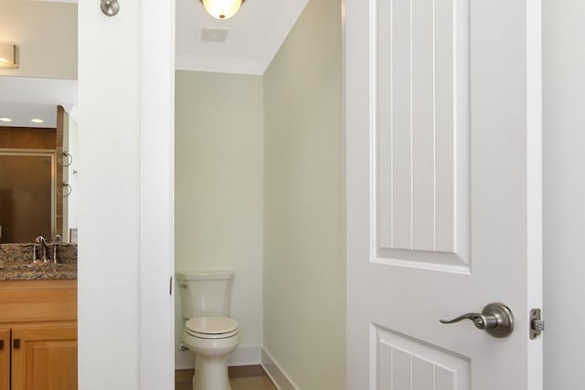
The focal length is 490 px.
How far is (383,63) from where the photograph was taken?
131cm

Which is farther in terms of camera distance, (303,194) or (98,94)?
(303,194)

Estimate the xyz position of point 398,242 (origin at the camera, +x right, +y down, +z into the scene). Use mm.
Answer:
(272, 122, 1261)

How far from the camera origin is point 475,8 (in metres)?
1.02

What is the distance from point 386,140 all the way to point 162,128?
66cm

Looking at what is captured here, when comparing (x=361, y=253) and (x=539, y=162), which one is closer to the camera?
(x=539, y=162)

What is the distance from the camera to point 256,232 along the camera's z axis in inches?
157

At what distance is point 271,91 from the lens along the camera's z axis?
12.1 feet

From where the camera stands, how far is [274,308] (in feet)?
11.7

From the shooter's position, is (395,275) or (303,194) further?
(303,194)

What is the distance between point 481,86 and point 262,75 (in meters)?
3.16

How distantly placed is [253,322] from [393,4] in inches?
124

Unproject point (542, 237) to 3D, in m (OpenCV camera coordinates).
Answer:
(0.49, 0.08, 0.97)

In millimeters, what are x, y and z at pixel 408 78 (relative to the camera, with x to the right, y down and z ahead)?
(287, -290, 1215)

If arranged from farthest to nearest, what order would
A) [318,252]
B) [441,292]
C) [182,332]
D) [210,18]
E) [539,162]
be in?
[182,332] > [210,18] > [318,252] > [441,292] > [539,162]

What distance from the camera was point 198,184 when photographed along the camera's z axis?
3889mm

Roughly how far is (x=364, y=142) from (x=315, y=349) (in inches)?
61.4

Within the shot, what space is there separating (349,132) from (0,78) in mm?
2001

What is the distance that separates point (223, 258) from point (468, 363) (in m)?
3.02

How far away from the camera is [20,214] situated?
8.46ft

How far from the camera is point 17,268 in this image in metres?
2.49

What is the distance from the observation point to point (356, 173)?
1.44 metres

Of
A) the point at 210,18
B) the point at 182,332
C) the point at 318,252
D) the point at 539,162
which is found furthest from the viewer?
the point at 182,332
